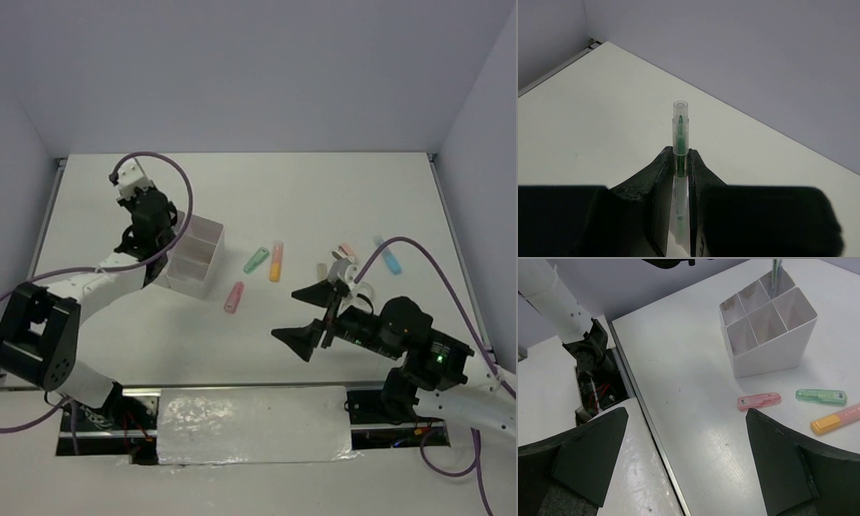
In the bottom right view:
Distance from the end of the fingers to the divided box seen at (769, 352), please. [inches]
12.0 in, roughly.

